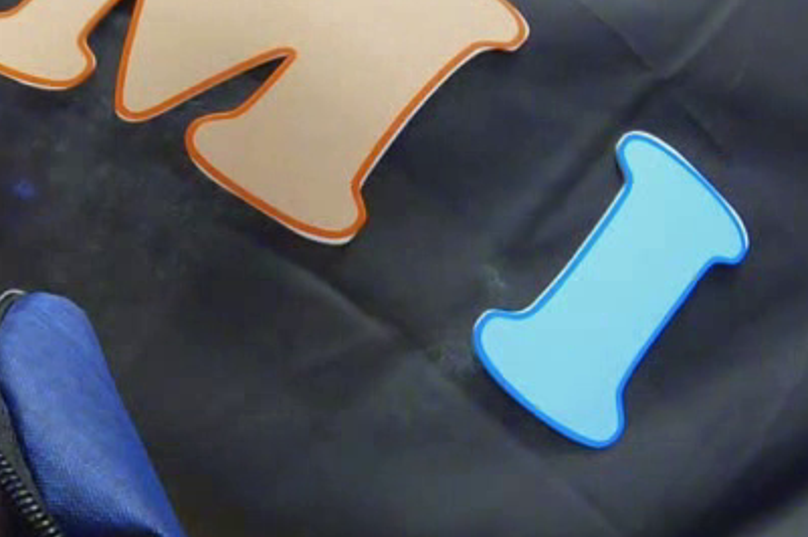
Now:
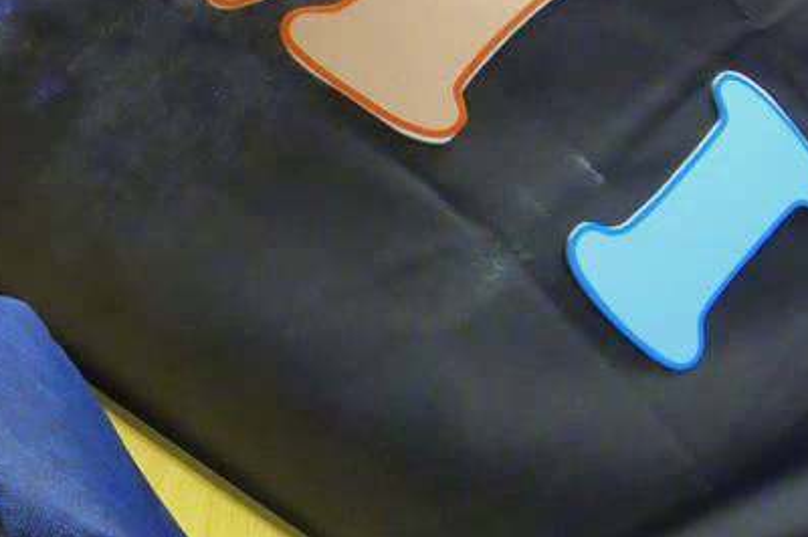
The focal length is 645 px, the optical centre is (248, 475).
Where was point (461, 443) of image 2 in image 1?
[384, 535]
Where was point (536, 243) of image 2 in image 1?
[442, 335]
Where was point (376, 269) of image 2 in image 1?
[287, 373]
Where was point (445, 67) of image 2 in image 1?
[343, 164]
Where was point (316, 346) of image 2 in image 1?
[234, 449]
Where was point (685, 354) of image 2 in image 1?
[605, 431]
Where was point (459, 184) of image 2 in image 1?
[363, 283]
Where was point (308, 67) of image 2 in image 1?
[212, 177]
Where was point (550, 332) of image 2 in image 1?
[463, 422]
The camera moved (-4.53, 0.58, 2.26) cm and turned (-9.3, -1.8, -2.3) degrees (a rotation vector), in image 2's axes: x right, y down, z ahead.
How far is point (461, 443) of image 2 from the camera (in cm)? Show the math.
Match in image 1: (384, 535)
Lens distortion: too large to triangulate
Estimated depth ≈ 52.2 cm
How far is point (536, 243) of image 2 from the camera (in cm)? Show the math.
Match in image 1: (442, 335)
Lens distortion: too large to triangulate
Estimated depth ≈ 42.7 cm
